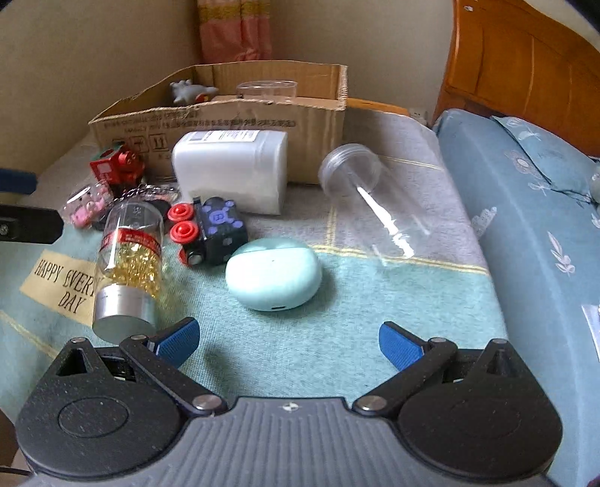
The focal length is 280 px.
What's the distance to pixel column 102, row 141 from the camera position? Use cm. The camera is separated from pixel column 102, row 141 by 22.3 cm.
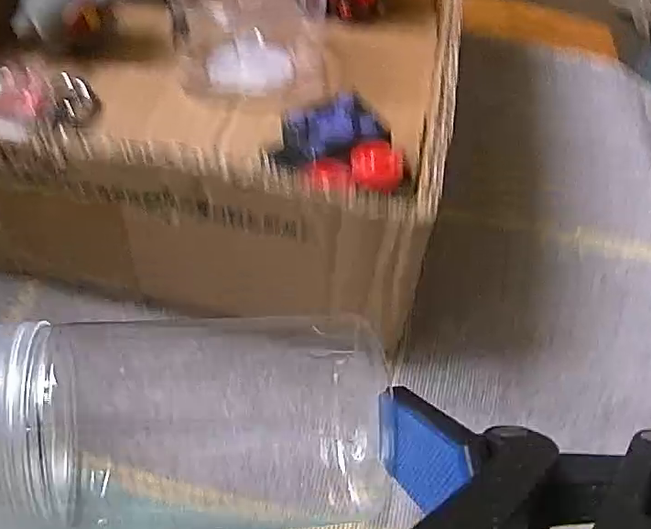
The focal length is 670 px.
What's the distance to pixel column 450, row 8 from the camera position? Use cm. The camera is separated from pixel column 450, row 8 by 29.0 cm.
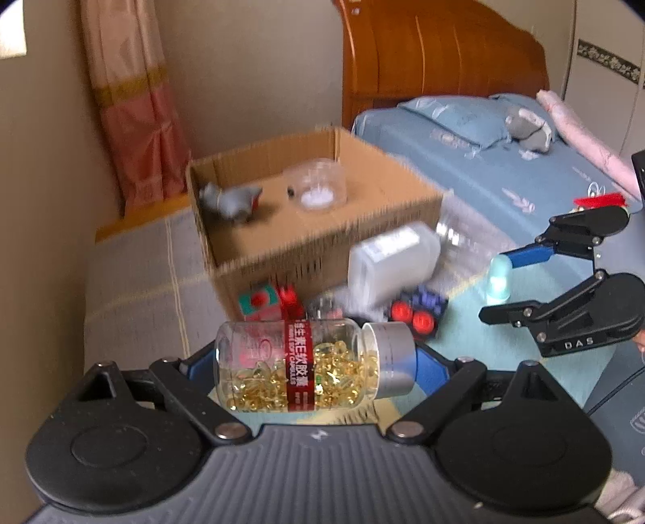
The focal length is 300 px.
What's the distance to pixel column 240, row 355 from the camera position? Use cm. The camera is separated from pixel column 240, row 355 by 11.3 cm.
